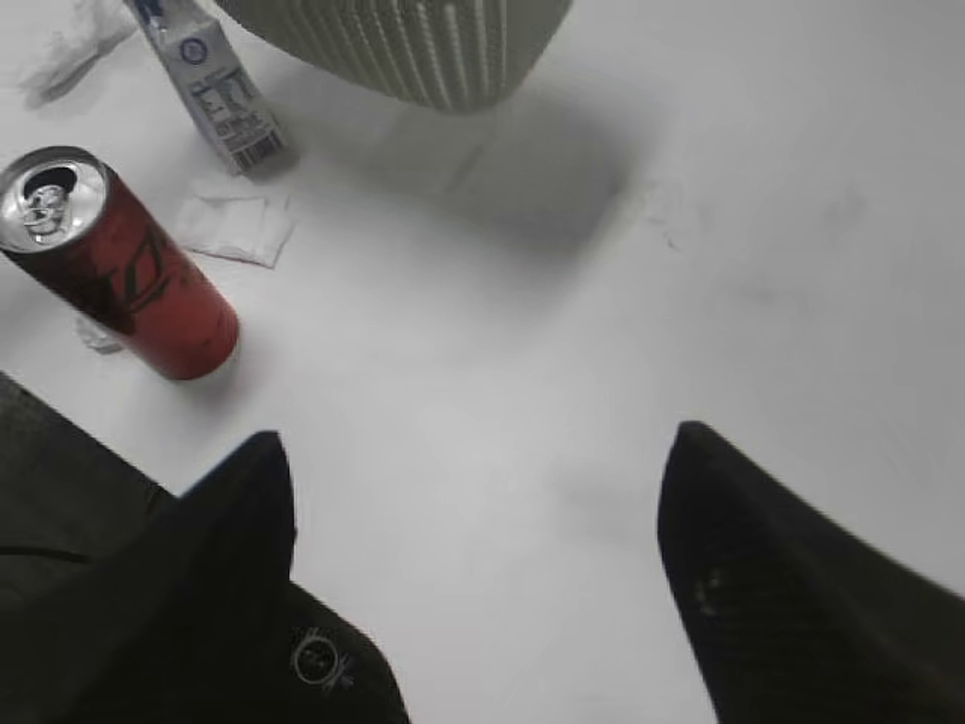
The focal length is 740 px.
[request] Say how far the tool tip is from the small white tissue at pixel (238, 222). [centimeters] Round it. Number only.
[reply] 38
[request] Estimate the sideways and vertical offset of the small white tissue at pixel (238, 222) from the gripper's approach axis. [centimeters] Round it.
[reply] left by 14; down by 5
